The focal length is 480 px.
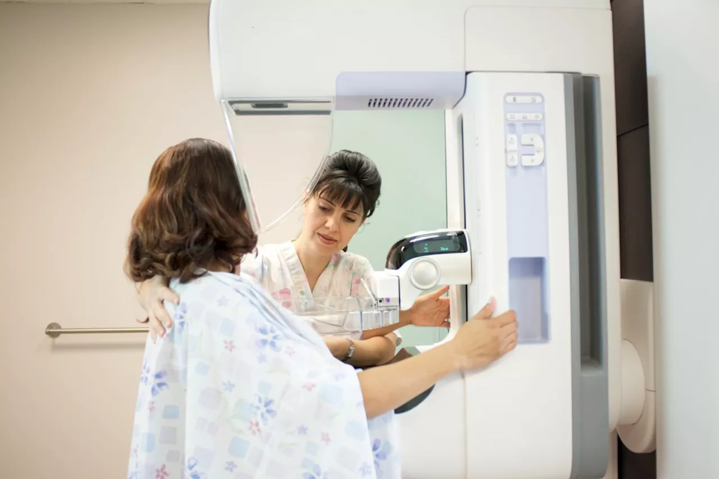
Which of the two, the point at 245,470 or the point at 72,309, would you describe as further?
the point at 72,309

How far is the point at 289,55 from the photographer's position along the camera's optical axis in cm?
76

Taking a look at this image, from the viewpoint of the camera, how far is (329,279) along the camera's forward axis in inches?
40.8

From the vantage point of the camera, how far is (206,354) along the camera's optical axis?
68cm

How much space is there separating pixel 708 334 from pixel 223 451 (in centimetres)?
74

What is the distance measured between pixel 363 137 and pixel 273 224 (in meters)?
0.31

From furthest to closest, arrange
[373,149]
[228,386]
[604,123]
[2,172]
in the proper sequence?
[2,172] > [373,149] > [604,123] > [228,386]

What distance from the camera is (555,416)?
0.79 metres

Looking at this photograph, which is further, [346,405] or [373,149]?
[373,149]

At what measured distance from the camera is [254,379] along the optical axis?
66 cm

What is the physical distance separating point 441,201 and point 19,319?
1.70 metres

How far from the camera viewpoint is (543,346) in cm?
79

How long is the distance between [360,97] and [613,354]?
61cm

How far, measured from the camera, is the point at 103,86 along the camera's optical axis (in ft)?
5.96

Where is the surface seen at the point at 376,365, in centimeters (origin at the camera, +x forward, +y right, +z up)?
(92, 3, -24)

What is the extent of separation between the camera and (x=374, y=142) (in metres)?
1.03

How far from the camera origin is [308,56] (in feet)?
2.49

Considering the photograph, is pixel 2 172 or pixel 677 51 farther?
pixel 2 172

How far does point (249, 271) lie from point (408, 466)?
53 centimetres

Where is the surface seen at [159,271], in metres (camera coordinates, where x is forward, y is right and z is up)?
(0.76, -0.32, -0.05)

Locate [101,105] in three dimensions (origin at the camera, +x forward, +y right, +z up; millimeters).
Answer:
(1819, -971, 504)

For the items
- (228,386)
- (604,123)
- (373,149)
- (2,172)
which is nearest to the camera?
(228,386)

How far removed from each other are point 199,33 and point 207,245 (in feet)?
4.55
